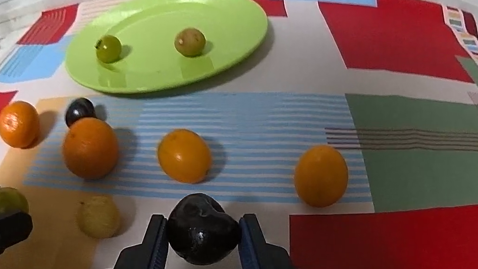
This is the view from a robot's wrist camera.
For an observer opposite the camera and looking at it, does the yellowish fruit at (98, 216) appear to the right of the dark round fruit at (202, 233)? Yes
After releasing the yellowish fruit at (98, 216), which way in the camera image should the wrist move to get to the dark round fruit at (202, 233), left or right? Right
